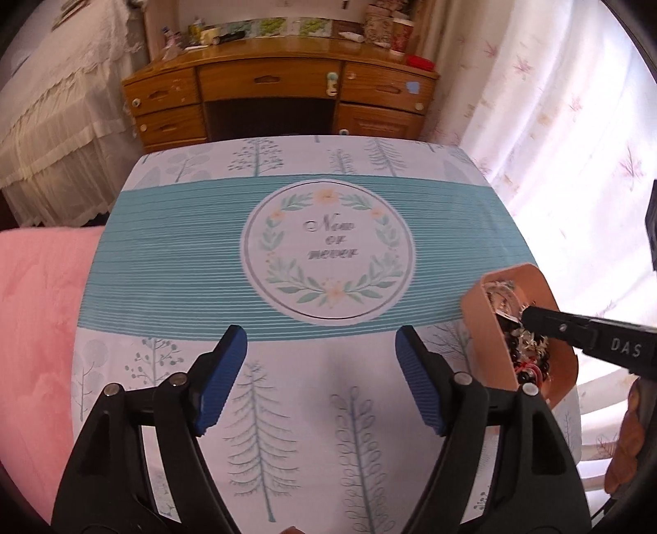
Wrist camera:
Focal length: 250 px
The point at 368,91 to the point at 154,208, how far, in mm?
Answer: 785mm
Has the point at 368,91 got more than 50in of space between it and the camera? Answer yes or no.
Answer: no
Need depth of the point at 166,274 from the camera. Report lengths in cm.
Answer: 25.1cm
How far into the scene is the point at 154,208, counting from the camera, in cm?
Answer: 30.4cm
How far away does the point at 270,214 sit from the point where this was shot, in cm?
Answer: 30.9cm
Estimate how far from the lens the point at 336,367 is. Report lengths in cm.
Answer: 21.6cm
